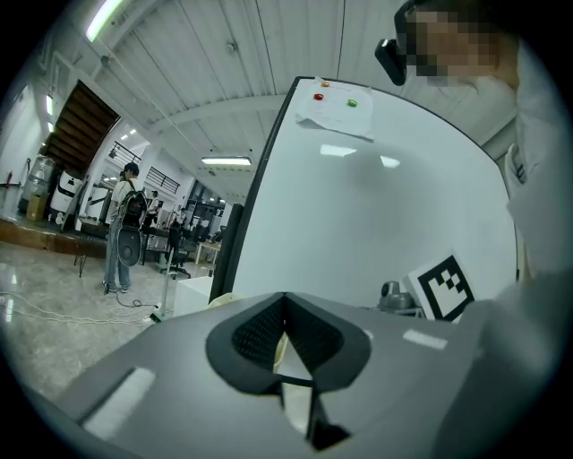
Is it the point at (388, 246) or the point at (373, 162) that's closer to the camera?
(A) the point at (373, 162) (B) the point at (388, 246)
B
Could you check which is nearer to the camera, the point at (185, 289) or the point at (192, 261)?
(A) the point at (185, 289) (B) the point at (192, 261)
A
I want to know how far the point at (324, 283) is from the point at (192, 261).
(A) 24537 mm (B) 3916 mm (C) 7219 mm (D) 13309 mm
B
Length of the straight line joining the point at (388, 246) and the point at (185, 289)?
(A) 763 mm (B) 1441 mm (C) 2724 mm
B
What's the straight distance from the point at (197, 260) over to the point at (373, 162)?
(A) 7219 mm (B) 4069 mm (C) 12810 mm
B
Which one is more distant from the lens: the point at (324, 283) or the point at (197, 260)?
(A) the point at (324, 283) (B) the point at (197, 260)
B
